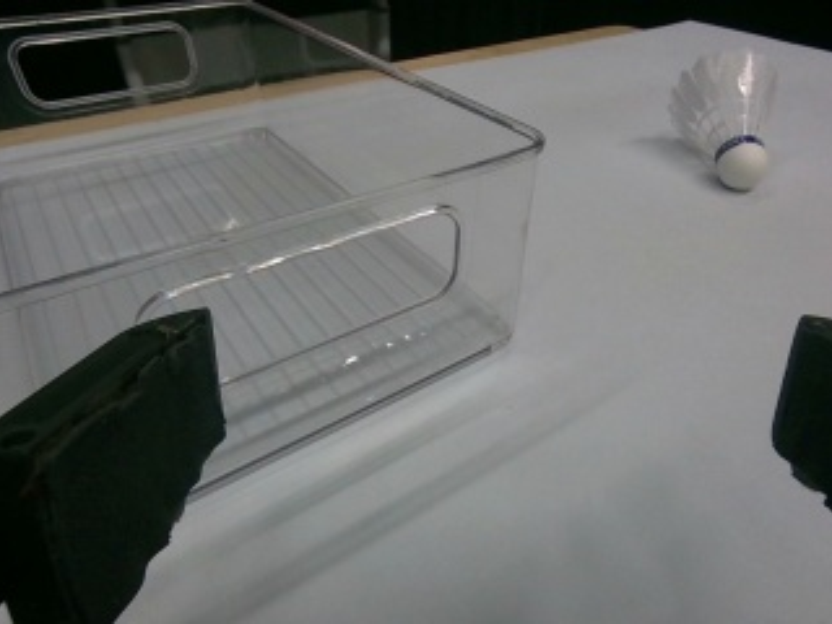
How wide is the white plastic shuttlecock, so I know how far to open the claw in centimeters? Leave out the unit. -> 5.4
